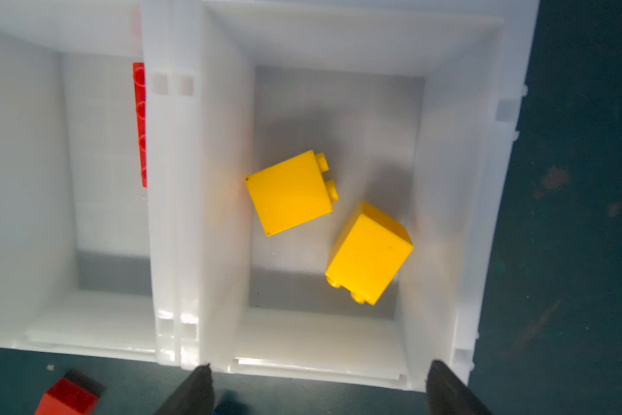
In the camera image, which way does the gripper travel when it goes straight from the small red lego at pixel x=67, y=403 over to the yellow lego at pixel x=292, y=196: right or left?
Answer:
right
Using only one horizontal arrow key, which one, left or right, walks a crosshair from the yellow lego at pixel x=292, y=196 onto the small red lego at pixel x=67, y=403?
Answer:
left
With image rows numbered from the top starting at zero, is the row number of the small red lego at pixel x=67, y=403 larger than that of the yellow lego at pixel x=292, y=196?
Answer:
yes
